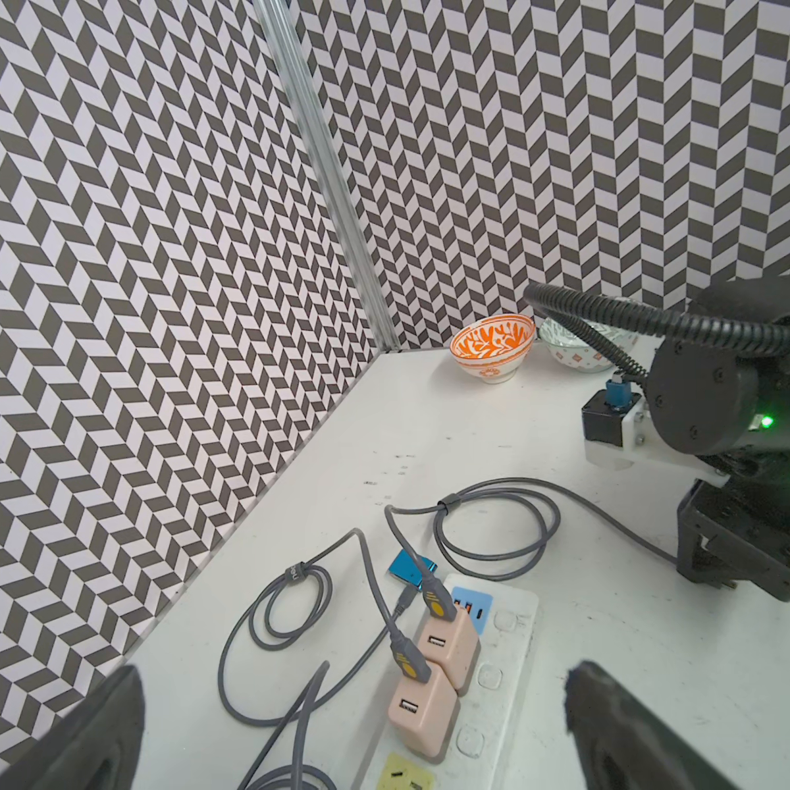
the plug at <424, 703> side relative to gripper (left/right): Right.
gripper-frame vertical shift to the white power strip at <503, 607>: 196 millimetres down.
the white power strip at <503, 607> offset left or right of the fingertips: 136 millimetres right.
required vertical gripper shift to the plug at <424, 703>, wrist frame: 188 millimetres down.
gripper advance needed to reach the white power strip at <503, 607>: 195 millimetres.
